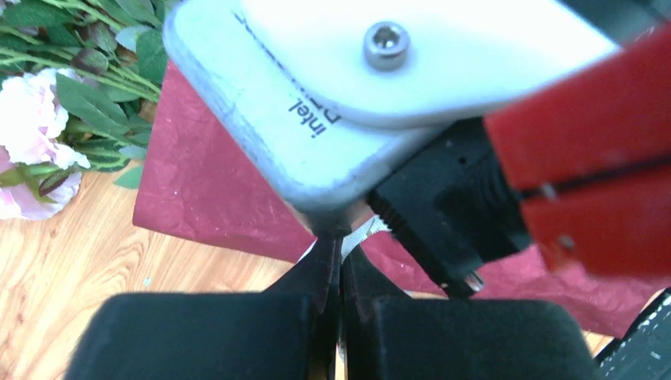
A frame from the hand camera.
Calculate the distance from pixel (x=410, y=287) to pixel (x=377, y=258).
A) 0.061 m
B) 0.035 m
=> B
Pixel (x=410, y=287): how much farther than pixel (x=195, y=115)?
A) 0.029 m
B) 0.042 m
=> B
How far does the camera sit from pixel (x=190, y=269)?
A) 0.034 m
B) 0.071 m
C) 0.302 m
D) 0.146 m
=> C
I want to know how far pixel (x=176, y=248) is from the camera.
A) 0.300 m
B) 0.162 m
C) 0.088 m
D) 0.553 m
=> A
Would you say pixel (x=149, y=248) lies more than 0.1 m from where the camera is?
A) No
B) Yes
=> B
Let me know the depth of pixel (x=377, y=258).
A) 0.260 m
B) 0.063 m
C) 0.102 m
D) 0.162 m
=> A
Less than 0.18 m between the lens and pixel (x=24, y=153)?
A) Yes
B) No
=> B
